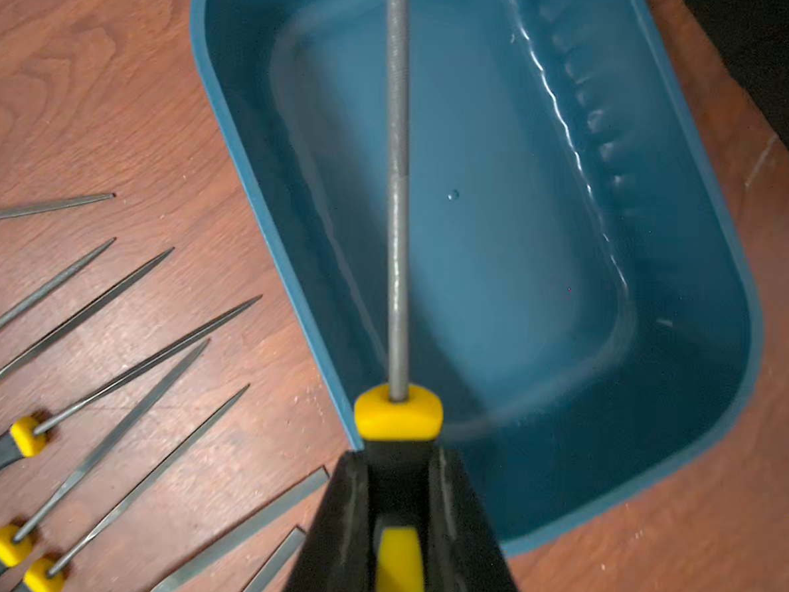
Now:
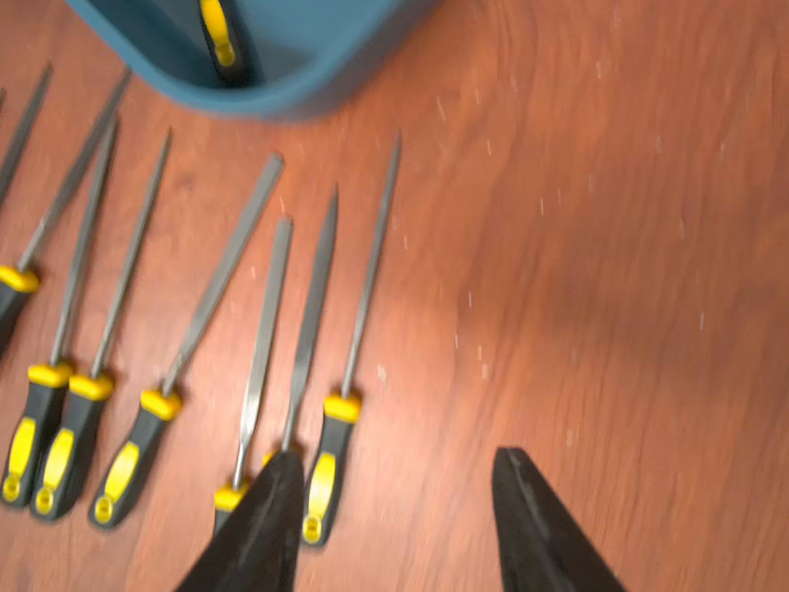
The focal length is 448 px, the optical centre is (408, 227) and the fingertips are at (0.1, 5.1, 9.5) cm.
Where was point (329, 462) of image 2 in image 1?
out of view
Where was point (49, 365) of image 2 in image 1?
[14, 535]
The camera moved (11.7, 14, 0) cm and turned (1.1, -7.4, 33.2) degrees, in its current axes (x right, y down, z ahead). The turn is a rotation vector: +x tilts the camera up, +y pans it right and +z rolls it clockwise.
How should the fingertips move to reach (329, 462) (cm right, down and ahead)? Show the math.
Same point in image 1: out of view, so can't triangulate
Depth by eye ≈ 19.6 cm
Right of the camera ≈ -3.5 cm
Down from the camera ≈ 9.6 cm
Offset = (right, down, depth) - fingertips = (-3.5, 9.6, 19.6) - (0.1, 5.1, 9.5) = (-3.6, 4.5, 10.1) cm
Between the fingers? no
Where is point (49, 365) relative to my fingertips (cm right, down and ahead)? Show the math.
Same point in image 1: (14, 535)
Lens distortion: small
Corrected for the turn = (14, 535) rotated by (-1.1, 7.4, -33.2) degrees = (312, 667)
Disparity in y = 667 - 365 = 302 px
Pixels from centre = 667 - 227 = 440 px
Depth = (focal length · move down - pixels from centre · move ahead) / disparity = (448 · 14 - 440 · 0) / 302 = (6272 - 0) / 302 = 6272 / 302 = 20.8 cm
Right of the camera ≈ -16.7 cm
Down from the camera ≈ 6.0 cm
Offset = (right, down, depth) - fingertips = (-16.7, 6.0, 20.8) - (0.1, 5.1, 9.5) = (-16.8, 0.9, 11.3) cm
Between the fingers? no
